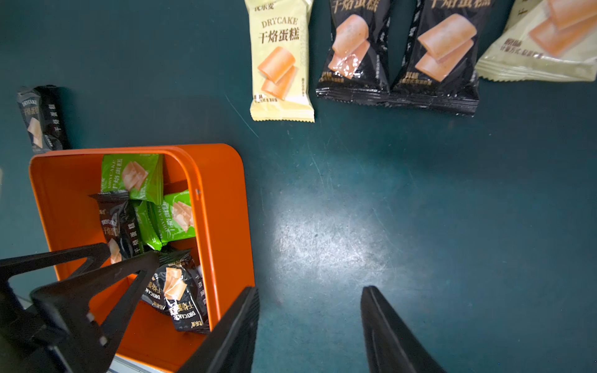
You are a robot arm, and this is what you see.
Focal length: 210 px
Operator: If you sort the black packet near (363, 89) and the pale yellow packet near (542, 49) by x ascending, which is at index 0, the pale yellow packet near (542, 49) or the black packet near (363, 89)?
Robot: the black packet
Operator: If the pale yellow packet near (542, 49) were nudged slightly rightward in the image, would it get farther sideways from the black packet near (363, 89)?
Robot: yes
